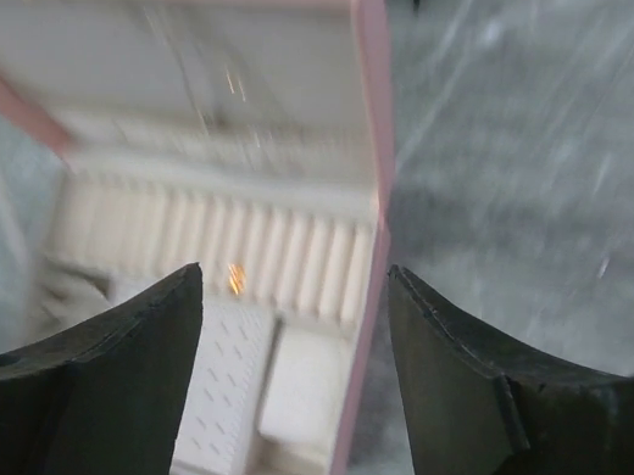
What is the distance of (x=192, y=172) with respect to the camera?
32.4 cm

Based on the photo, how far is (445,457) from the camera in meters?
0.085

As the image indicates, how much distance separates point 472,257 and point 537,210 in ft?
0.187

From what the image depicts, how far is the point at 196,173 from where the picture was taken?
32.4 cm

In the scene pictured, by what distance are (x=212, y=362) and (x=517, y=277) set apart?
21.6cm

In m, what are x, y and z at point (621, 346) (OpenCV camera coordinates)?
(0.202, 0.073, 0.322)

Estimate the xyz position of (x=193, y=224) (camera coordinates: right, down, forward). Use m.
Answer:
(-0.084, -0.009, 0.324)

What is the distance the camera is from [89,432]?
0.075m

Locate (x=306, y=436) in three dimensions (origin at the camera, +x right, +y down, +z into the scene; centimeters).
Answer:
(-0.6, 11.6, 28.2)

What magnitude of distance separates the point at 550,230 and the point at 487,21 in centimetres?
17.0

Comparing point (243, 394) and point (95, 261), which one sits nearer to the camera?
point (243, 394)

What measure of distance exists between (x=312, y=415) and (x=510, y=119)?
25.2 centimetres

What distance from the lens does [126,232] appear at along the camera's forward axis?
0.331 m

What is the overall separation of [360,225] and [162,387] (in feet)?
0.651

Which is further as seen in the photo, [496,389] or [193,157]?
[193,157]

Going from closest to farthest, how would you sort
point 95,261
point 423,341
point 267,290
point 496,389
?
point 496,389 < point 423,341 < point 267,290 < point 95,261

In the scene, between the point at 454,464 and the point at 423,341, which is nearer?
the point at 454,464

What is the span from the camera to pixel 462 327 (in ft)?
0.310

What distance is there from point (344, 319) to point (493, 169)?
16.5 centimetres

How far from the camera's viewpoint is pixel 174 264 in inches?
12.66

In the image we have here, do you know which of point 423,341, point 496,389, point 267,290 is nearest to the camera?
point 496,389

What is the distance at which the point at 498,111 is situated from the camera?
0.358 meters

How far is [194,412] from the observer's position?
298 millimetres
